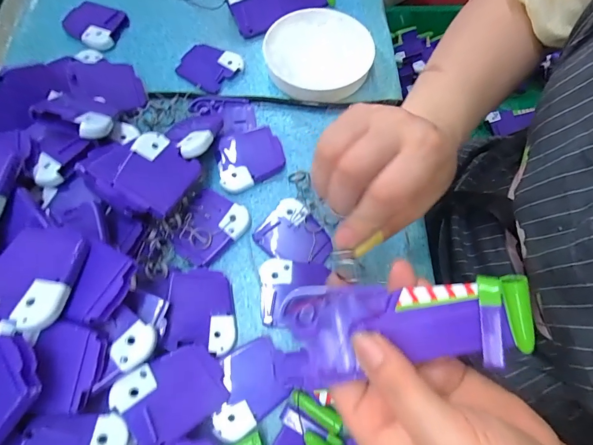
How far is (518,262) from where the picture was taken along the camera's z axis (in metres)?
0.289

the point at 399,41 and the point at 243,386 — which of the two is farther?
the point at 399,41

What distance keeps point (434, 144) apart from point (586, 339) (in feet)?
0.459

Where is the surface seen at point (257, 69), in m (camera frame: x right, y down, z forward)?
(-0.040, -0.161, 0.364)

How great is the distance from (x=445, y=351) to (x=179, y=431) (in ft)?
0.542

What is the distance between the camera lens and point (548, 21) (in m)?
0.262

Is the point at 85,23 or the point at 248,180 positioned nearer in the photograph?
the point at 248,180

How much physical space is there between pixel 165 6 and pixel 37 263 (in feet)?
1.076

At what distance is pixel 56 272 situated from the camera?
208mm

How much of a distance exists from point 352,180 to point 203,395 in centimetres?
17.2

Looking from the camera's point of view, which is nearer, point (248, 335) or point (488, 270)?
point (248, 335)

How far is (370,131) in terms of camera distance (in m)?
0.186

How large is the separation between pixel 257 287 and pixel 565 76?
0.884 ft

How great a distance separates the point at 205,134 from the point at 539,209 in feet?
0.844

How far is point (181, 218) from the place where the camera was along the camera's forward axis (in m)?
0.277

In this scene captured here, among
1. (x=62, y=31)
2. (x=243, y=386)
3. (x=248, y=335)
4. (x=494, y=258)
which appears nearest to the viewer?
(x=243, y=386)

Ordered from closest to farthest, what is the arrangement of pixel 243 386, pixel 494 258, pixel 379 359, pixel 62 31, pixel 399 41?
pixel 379 359 → pixel 243 386 → pixel 494 258 → pixel 62 31 → pixel 399 41

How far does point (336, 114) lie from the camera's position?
0.335 m

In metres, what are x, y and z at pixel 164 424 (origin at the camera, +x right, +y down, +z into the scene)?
(-0.081, 0.124, 0.213)

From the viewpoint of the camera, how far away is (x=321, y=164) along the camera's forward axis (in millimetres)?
188

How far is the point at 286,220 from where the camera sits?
0.979 feet

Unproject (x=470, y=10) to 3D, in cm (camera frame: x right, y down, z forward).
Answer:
(15.6, -19.0, 31.0)

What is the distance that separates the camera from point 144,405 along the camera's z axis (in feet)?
0.702
